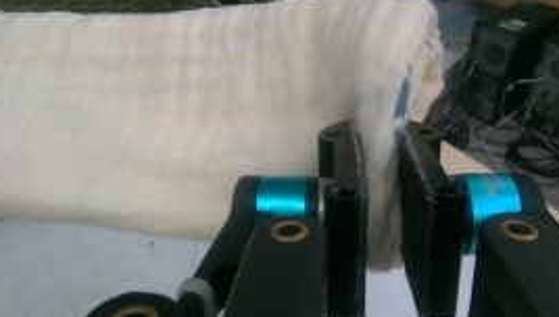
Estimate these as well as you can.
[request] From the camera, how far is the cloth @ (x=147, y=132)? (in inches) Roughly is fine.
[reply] 6
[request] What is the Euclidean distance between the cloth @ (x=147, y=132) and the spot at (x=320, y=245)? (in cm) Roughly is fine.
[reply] 11
